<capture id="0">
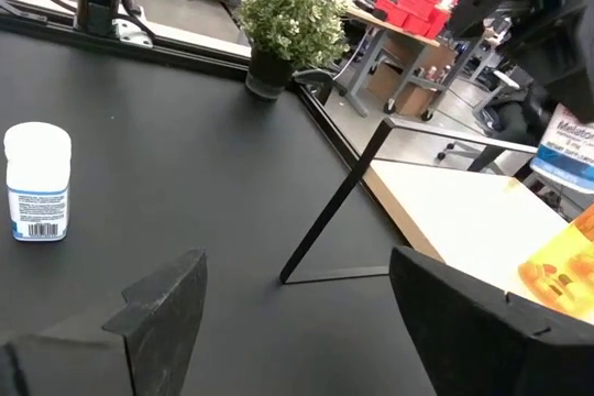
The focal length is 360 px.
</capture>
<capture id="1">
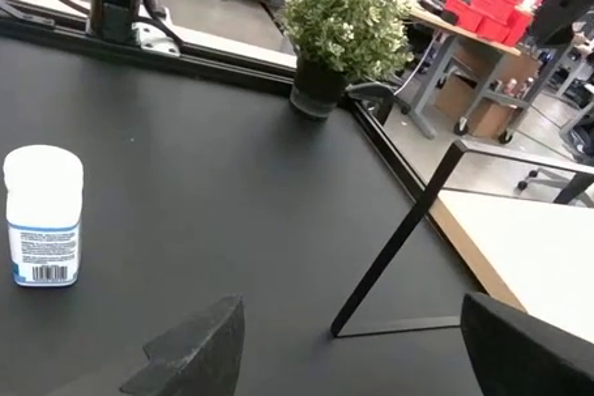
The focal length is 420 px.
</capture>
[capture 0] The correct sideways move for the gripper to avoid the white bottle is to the right.
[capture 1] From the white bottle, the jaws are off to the right as seen in the photo.
